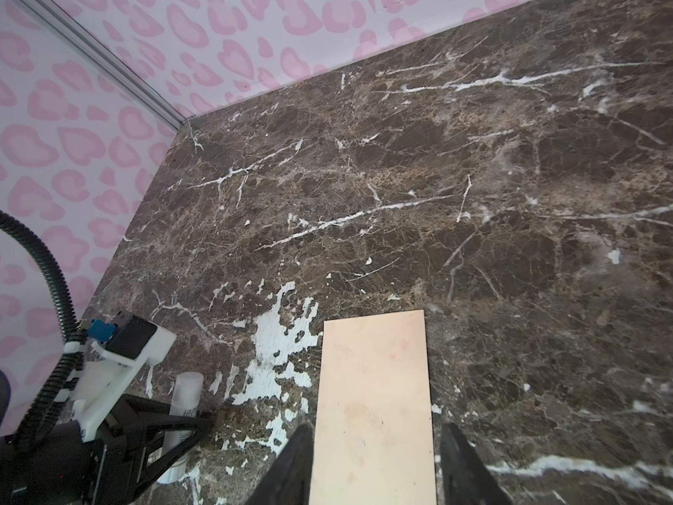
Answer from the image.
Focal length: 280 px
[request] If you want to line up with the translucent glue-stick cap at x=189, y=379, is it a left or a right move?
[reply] From what I can see, left.
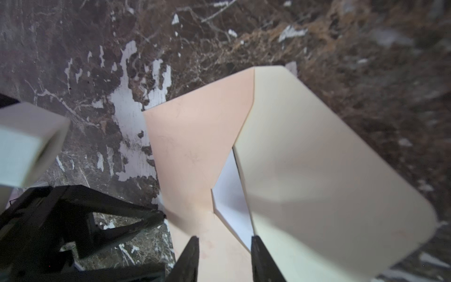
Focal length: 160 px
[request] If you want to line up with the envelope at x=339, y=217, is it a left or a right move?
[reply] From what I can see, right.
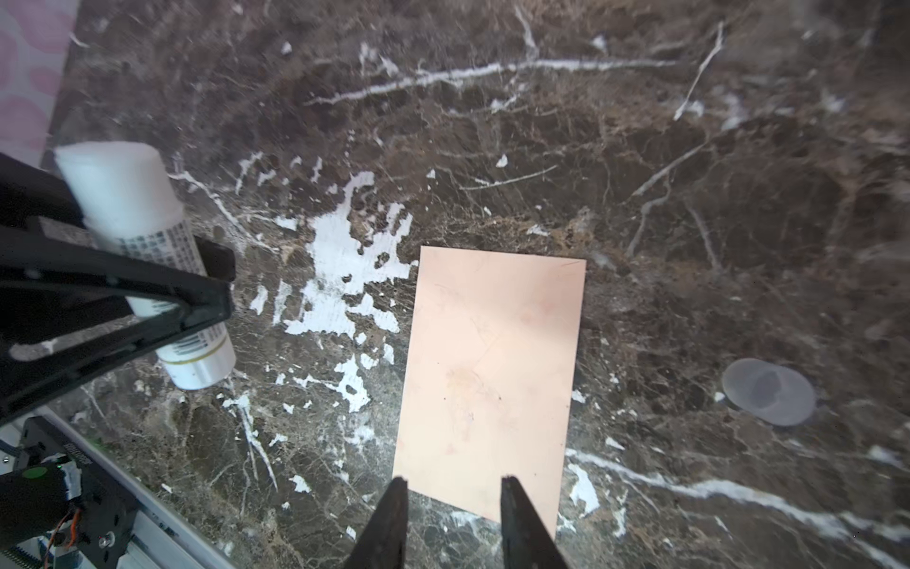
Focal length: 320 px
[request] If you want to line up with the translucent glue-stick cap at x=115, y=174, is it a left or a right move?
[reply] From what I can see, left.
